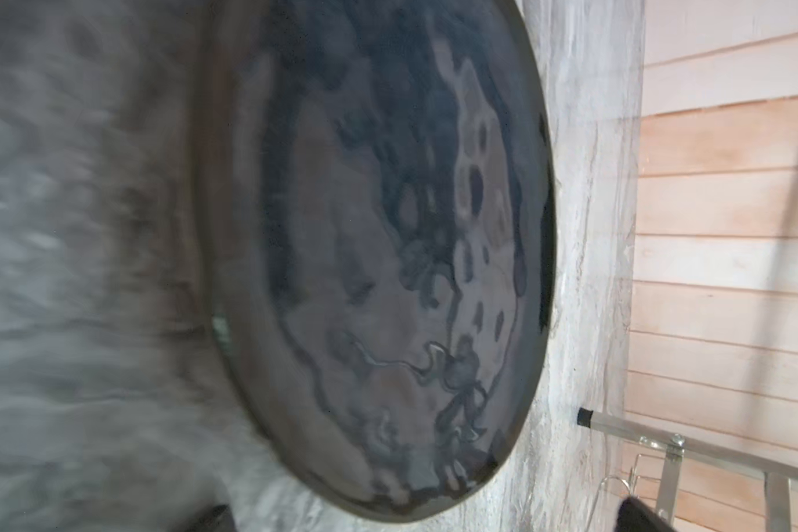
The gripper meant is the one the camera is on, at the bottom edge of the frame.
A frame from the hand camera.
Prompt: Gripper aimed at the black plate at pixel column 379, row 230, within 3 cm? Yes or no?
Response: No.

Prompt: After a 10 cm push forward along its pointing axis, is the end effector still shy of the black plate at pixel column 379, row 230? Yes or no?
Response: No.

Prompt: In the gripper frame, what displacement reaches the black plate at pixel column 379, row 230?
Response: Left 1.1 cm, up 5.5 cm, forward 4.4 cm.

